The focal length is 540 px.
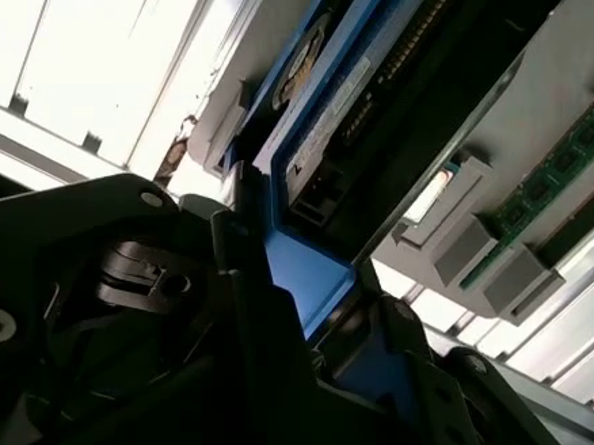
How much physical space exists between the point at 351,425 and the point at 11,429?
0.164 ft

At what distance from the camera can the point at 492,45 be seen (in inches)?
4.66

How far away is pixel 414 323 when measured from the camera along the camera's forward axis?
125mm

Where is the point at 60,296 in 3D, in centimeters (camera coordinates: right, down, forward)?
(-4.2, 1.3, 9.2)

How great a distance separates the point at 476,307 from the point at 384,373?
0.230m

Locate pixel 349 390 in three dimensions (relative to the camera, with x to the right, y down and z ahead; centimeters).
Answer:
(1.1, 3.6, 11.6)

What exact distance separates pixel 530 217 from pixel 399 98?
0.167m

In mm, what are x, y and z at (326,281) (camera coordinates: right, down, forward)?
(6, 14, 124)

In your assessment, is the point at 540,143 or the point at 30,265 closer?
the point at 30,265

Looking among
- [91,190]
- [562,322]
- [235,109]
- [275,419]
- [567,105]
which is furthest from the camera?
[562,322]

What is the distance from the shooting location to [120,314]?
0.100 m

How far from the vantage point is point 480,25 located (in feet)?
0.389

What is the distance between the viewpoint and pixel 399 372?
10.2cm

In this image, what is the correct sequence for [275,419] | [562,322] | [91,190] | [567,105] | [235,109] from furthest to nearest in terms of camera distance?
[562,322] → [567,105] → [235,109] → [91,190] → [275,419]

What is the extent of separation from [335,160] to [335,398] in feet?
0.192

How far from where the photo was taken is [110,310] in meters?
0.101

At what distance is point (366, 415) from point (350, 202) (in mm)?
53

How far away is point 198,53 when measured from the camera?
0.833 feet

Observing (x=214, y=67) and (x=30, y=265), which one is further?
(x=214, y=67)

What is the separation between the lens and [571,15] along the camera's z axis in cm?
25.1

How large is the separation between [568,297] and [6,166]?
0.327 meters

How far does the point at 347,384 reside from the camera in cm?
11.8

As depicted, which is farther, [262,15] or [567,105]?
[567,105]
